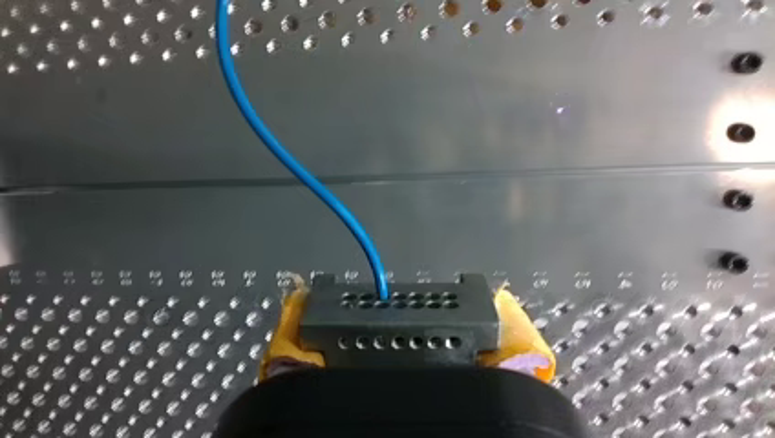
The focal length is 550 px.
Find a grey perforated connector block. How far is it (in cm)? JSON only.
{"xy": [428, 327], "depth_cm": 10.9}
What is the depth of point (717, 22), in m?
0.240
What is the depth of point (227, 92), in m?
0.292
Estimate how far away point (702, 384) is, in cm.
27.4
